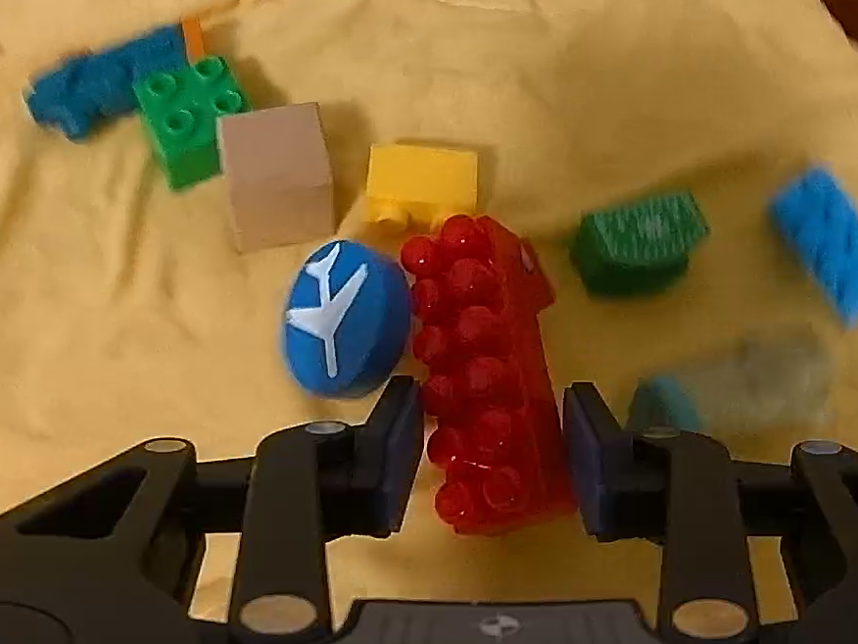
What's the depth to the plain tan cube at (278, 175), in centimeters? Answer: ~18.9 cm
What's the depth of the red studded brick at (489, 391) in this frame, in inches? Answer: ~5.7 in
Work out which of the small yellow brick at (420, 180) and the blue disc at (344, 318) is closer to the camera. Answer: The blue disc
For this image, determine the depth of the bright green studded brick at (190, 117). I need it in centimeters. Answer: ~19.9 cm
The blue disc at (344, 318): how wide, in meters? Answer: ~0.029 m
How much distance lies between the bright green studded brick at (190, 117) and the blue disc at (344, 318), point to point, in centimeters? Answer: ~8.5 cm
